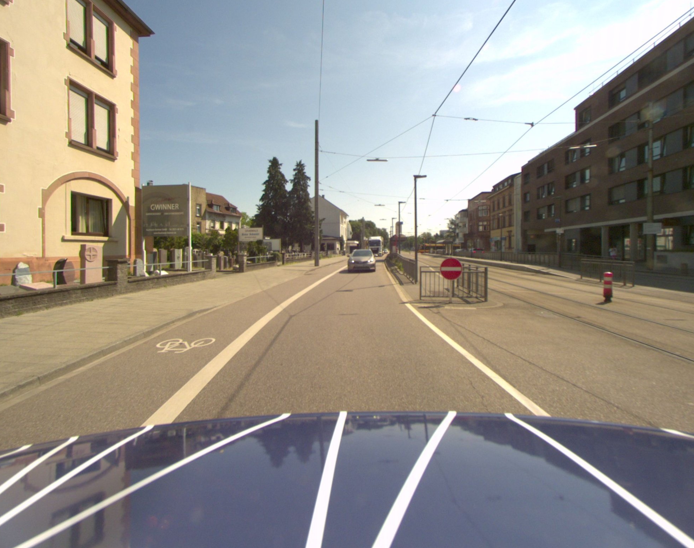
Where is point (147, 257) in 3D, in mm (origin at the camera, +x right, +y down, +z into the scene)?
(-8086, -697, 12919)

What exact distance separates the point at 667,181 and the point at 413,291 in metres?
26.2

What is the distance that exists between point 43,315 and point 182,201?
7.43 m

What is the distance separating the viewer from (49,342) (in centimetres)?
568

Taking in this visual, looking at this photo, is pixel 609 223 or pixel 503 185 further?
pixel 503 185

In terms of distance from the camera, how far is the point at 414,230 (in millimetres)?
13506

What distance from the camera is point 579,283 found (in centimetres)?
1509

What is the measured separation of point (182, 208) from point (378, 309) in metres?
9.48

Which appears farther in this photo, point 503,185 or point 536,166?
point 503,185

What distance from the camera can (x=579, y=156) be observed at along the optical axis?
35.4 metres

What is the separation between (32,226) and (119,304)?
408 cm

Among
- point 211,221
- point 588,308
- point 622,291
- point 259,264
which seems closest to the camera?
point 588,308

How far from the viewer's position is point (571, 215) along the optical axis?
1463 inches

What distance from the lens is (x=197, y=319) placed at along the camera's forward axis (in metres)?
7.87

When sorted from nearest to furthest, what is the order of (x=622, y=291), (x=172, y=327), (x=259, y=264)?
1. (x=172, y=327)
2. (x=622, y=291)
3. (x=259, y=264)

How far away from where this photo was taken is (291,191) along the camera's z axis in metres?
50.1

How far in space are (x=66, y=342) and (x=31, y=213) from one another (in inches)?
272

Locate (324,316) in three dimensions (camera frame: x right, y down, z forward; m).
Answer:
(-0.55, 1.02, 7.88)

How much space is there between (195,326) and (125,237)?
890cm

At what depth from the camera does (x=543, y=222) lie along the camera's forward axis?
4427cm

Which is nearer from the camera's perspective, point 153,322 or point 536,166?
point 153,322

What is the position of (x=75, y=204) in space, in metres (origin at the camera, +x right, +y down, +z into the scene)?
(-10.08, -2.58, 11.66)

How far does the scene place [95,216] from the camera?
12056mm
